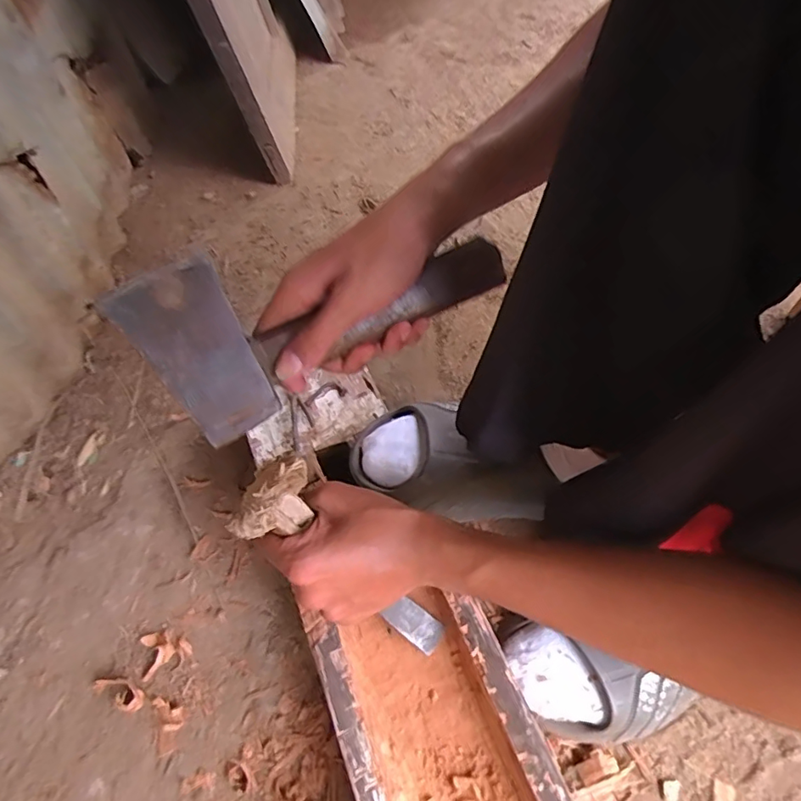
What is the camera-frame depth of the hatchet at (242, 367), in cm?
35.0
